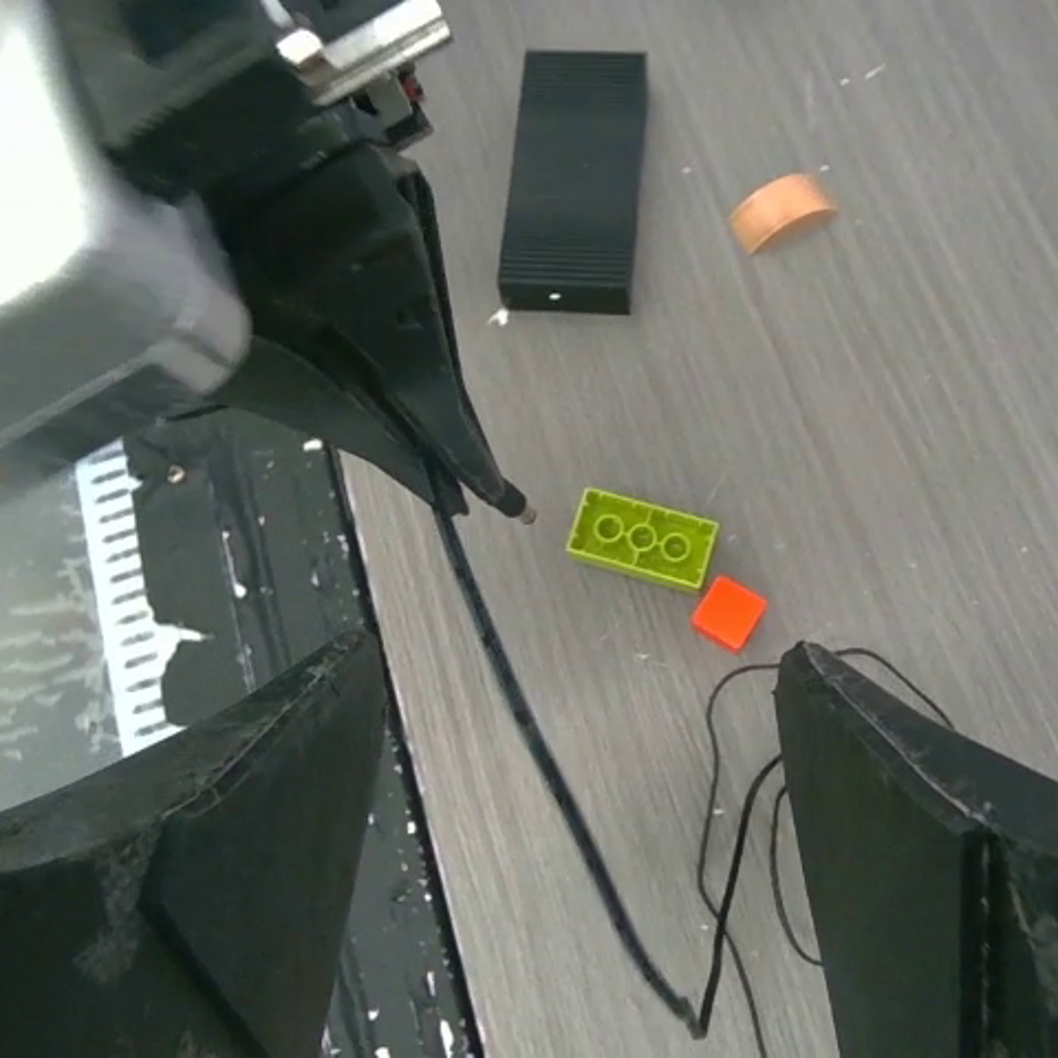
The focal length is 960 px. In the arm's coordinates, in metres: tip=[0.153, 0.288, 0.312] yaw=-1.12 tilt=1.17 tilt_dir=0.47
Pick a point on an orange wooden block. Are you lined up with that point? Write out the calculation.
Orange wooden block: at (728, 616)
Where the gripper would land if lowered straight down: (618, 768)
Offset right in the picture ≈ 0.050 m
Offset up in the picture ≈ 0.065 m
Picture right, in the arm's axes = (cos(yaw), sin(yaw)) = (cos(-1.12), sin(-1.12)) = (0.436, -0.900)
Picture up, in the arm's axes = (-sin(yaw), cos(yaw)) = (0.900, 0.436)
Move = offset right × picture right + offset up × picture up = 0.050 × (0.436, -0.900) + 0.065 × (0.900, 0.436) = (0.080, -0.017) m
New position = tip + move = (0.153, 0.288) + (0.080, -0.017) = (0.233, 0.271) m
Length of the move = √(0.080² + (-0.017)²) = 0.082 m
Lined up (within 0.02 m)? 0.082 ≥ 0.02, so no
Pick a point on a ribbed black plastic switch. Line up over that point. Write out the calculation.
Ribbed black plastic switch: at (565, 263)
Where the gripper would land if lowered straight down: (618, 768)
Offset right in the picture ≈ -0.023 m
Offset up in the picture ≈ 0.241 m
Picture right, in the arm's axes = (cos(yaw), sin(yaw)) = (cos(-1.12), sin(-1.12)) = (0.436, -0.900)
Picture up, in the arm's axes = (-sin(yaw), cos(yaw)) = (0.900, 0.436)
Move = offset right × picture right + offset up × picture up = -0.023 × (0.436, -0.900) + 0.241 × (0.900, 0.436) = (0.207, 0.126) m
New position = tip + move = (0.153, 0.288) + (0.207, 0.126) = (0.360, 0.414) m
Length of the move = √(0.207² + 0.126²) = 0.242 m
Lined up before moving (within 0.02 m)? 0.242 ≥ 0.02, so no
